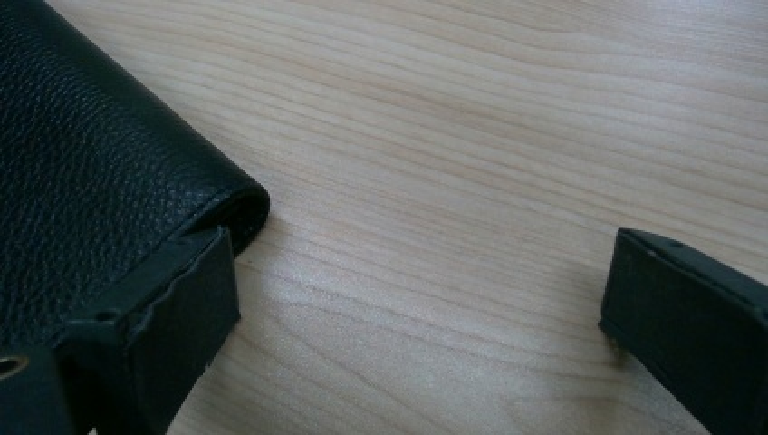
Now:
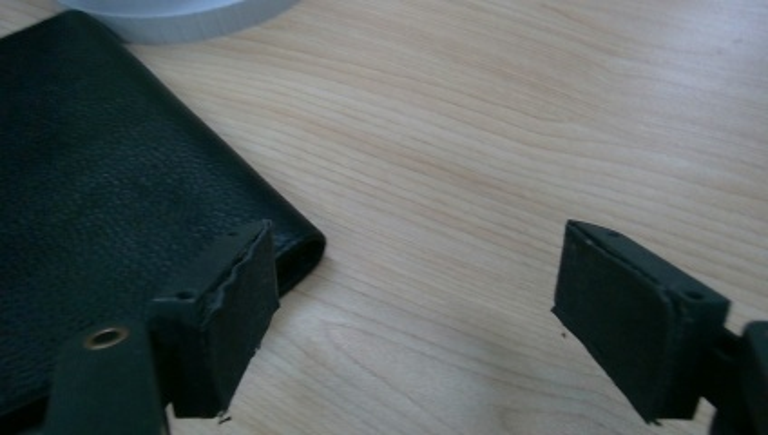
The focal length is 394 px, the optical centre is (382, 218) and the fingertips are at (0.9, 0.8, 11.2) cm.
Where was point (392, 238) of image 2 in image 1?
[358, 188]
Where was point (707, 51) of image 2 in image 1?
out of view
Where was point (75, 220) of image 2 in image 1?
out of view
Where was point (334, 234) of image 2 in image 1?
[283, 188]
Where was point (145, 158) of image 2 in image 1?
[16, 101]
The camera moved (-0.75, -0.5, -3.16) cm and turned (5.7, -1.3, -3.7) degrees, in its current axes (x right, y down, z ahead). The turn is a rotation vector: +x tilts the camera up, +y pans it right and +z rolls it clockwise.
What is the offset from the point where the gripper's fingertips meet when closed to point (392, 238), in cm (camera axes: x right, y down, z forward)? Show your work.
In image 1: (358, 188)
Lens distortion: small
With the camera's turn undone = (358, 188) rotated by (-5.7, 1.3, 3.7) degrees = (368, 226)
Parallax in x = 368 - 392 = -24 px
Pixels from centre = 368 - 382 = -14 px
Depth = (focal length * move right - pixels from centre * move ahead) / parallax = (394 * (-0.75) - (-14) * (-3.16)) / (-24) = (-295.5 - 44.24) / (-24) = -339.74 / (-24) = 14.2 cm
Right of the camera = (x - centre x) * depth / focal length = (392 - 382) * 14.2 / 394 = 0.4 cm
Down from the camera = (y - centre y) * depth / focal length = (238 - 218) * 14.2 / 394 = 0.7 cm
From the fingertips = (right, down, depth) - fingertips = (0.4, 0.7, 14.2) - (0.9, 0.8, 11.2) = (-0.5, -0.1, 3.0) cm
If I closed now, would that point be between the fingertips? no
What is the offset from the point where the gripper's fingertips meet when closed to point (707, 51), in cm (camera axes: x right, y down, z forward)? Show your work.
In image 1: out of view, so can't triangulate
Depth by eye: about 20.9 cm
Right of the camera: about 17.4 cm
Down from the camera: about -8.9 cm
From the fingertips = (right, down, depth) - fingertips = (17.4, -8.9, 20.9) - (0.9, 0.8, 11.2) = (16.5, -9.7, 9.7) cm
If I closed now, would that point be between the fingertips? no
